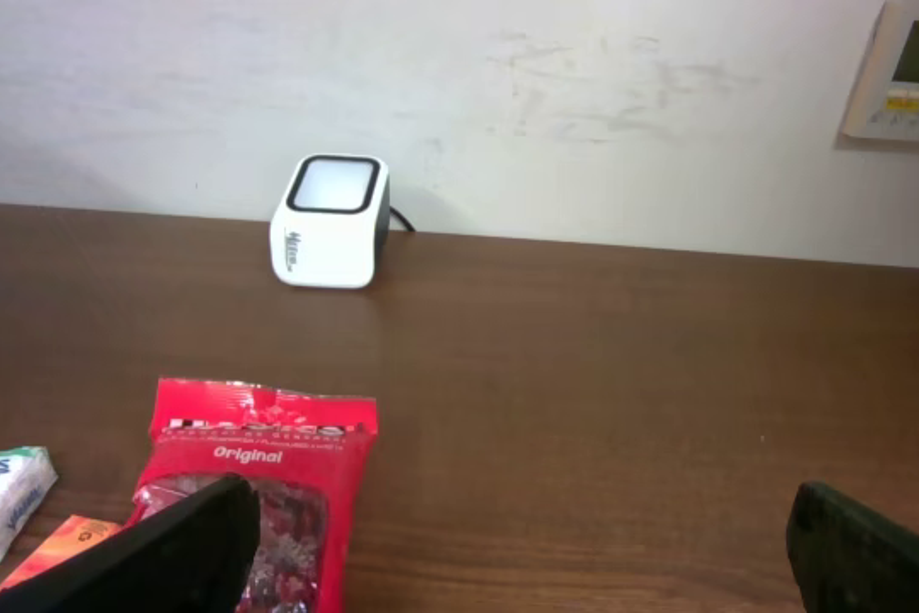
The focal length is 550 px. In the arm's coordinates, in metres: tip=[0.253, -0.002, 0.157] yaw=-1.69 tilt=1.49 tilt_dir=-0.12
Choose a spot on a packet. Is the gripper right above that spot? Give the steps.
Packet: at (17, 469)
Where the gripper would land: below the image
Gap right in the image ≈ -0.239 m
Gap up in the image ≈ 0.127 m
Image right, in the arm's axes = (cos(yaw), sin(yaw)) = (cos(-1.69), sin(-1.69)) = (-0.119, -0.993)
Image up, in the arm's axes = (-sin(yaw), cos(yaw)) = (0.993, -0.119)
Move = gap right × image right + gap up × image up = -0.239 × (-0.119, -0.993) + 0.127 × (0.993, -0.119) = (0.155, 0.222) m
New position = tip + move = (0.253, -0.002) + (0.155, 0.222) = (0.408, 0.220) m
Distance to move = √(0.155² + 0.222²) = 0.271 m
Lined up (within 0.02 m)? 0.271 ≥ 0.02, so no
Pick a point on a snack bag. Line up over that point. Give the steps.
Snack bag: at (290, 440)
Where the gripper would land: below the image
Gap right in the image ≈ -0.108 m
Gap up in the image ≈ 0.139 m
Image right, in the arm's axes = (cos(yaw), sin(yaw)) = (cos(-1.69), sin(-1.69)) = (-0.119, -0.993)
Image up, in the arm's axes = (-sin(yaw), cos(yaw)) = (0.993, -0.119)
Move = gap right × image right + gap up × image up = -0.108 × (-0.119, -0.993) + 0.139 × (0.993, -0.119) = (0.151, 0.091) m
New position = tip + move = (0.253, -0.002) + (0.151, 0.091) = (0.404, 0.089) m
Distance to move = √(0.151² + 0.091²) = 0.176 m
Lined up to begin with (within 0.02 m)? 0.176 ≥ 0.02, so no
